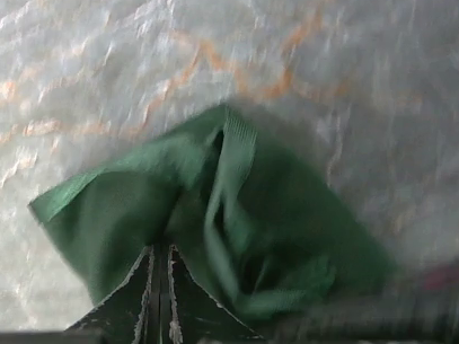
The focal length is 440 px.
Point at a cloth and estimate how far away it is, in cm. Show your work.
Position in the image: (264, 236)
Edge pixels: (161, 135), (255, 322)
Size in the image = sqrt((255 - 161)^2 + (322 - 135)^2) = 209 px
Real size ≈ 6.2 cm
Distance = focal length * real size / size in the image = 440 * 6.2 / 209 = 13.1 cm
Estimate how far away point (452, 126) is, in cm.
12.0
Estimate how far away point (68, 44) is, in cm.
15.1
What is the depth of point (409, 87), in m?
0.121
